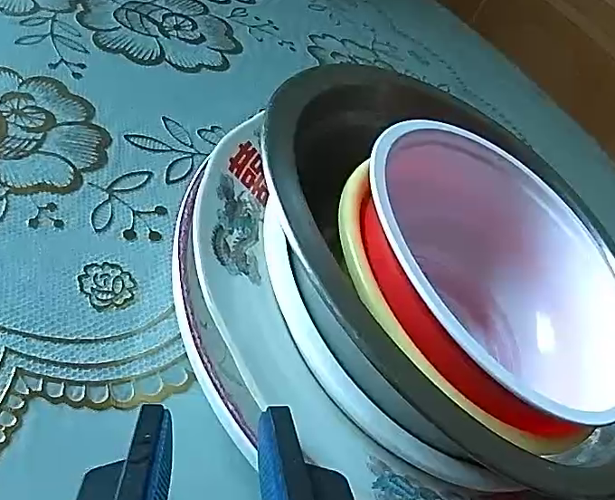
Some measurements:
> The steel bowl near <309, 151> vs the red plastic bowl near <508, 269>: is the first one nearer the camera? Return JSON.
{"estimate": true}
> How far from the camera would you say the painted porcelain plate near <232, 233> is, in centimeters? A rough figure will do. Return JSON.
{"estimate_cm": 17}
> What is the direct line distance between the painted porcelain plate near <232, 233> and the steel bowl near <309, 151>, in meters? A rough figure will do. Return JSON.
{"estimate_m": 0.04}
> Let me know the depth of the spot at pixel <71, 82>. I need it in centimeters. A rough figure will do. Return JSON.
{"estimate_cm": 25}
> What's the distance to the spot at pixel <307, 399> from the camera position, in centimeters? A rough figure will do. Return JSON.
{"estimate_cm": 14}
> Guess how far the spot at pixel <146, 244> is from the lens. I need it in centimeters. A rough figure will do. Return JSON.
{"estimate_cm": 21}
